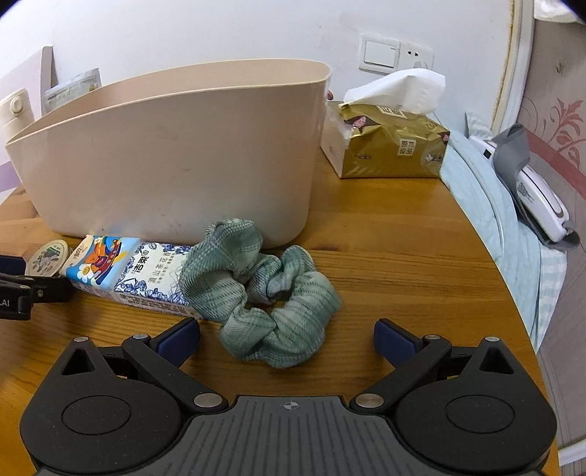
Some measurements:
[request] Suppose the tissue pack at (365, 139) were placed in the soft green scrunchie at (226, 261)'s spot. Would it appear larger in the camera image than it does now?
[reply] yes
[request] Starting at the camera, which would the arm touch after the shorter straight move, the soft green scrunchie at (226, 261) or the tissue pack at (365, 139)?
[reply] the soft green scrunchie
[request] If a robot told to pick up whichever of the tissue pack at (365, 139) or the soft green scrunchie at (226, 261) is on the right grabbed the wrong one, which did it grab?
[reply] the soft green scrunchie
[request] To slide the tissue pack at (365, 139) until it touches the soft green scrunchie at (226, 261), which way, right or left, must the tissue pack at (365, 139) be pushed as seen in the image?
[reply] left
